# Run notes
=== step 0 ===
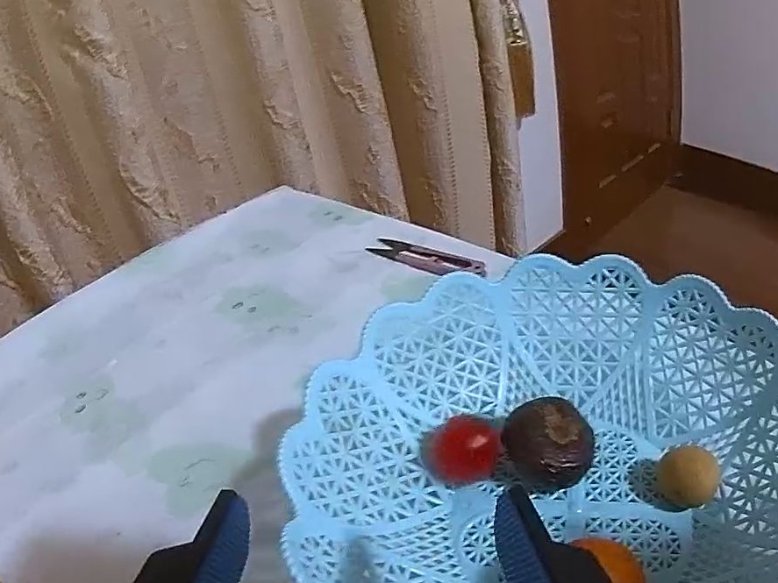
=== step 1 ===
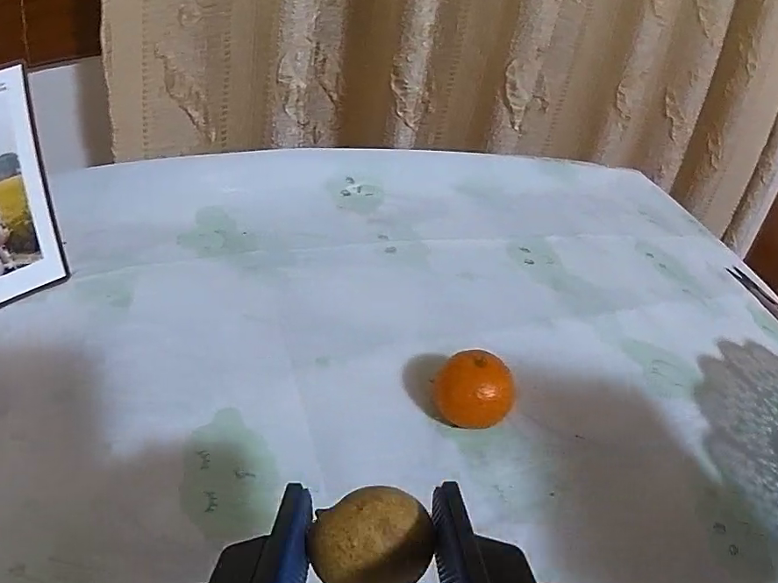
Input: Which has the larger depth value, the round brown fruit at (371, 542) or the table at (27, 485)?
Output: the table
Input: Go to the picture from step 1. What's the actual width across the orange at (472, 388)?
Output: 4.1 cm
